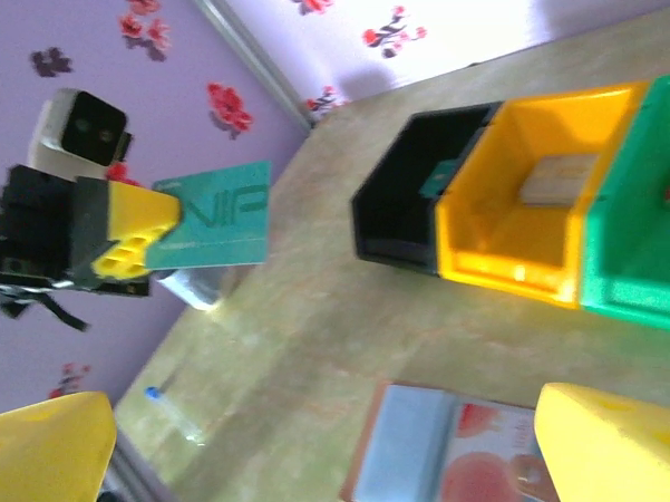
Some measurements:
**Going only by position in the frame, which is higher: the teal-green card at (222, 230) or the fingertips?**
The teal-green card at (222, 230)

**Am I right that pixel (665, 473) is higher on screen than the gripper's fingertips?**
No

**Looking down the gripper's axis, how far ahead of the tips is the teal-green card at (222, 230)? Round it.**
14 cm

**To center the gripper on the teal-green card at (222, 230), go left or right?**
Left

